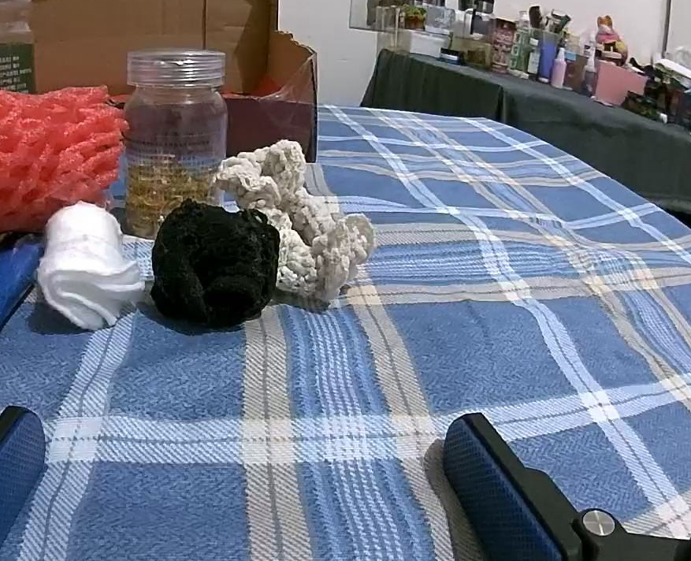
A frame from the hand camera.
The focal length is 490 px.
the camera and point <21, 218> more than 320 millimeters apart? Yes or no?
No
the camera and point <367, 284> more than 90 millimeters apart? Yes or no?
Yes
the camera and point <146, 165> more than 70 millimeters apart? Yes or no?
Yes
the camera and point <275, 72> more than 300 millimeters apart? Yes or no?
Yes
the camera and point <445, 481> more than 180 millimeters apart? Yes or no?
No
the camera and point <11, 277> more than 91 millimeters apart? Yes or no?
Yes
